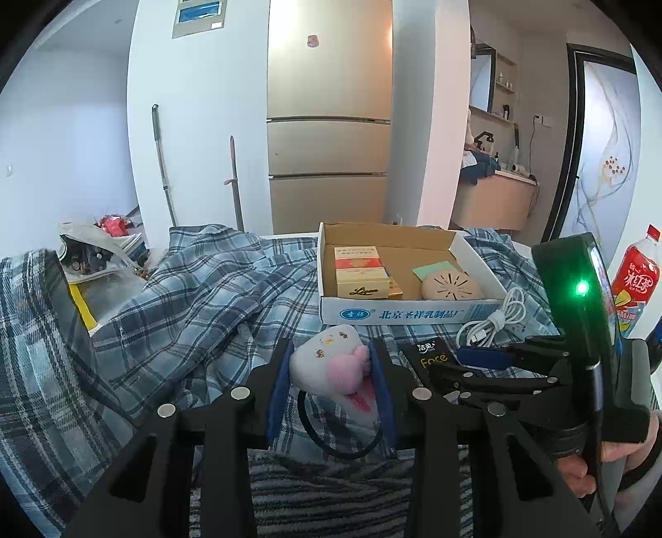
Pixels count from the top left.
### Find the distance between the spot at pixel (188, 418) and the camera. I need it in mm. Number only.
62

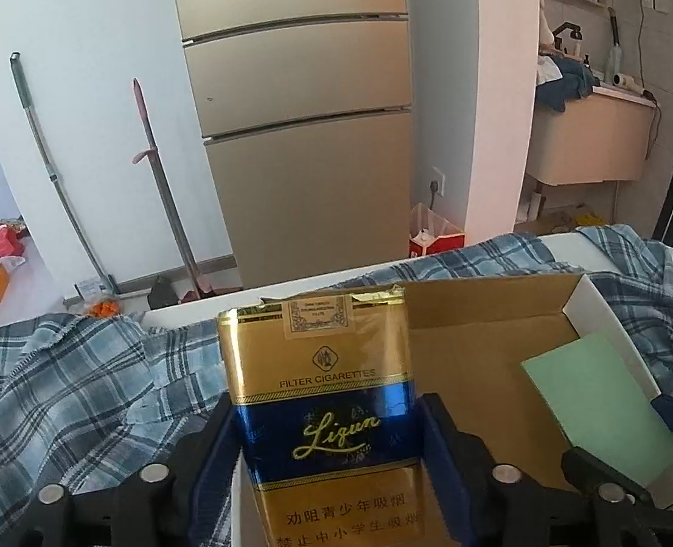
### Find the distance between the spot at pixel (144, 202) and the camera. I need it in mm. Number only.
1351

